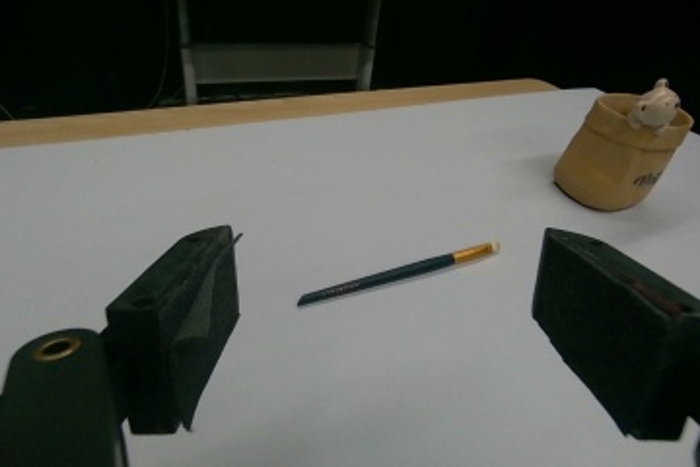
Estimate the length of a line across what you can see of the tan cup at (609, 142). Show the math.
True size: about 7.2 cm
Opposite edges: (582, 125), (659, 174)
Size in the image = sqrt((659 - 582)^2 + (174 - 125)^2) = 91 px
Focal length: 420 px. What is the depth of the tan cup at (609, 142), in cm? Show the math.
Distance from the camera = focal length * true size / size in the image = 420 * 7.2 / 91 = 33.2 cm
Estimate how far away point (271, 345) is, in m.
0.219
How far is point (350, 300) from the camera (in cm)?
25.0
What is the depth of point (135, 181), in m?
0.316
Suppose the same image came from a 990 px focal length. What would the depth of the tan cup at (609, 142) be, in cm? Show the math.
Distance from the camera = focal length * true size / size in the image = 990 * 7.2 / 91 = 78.3 cm
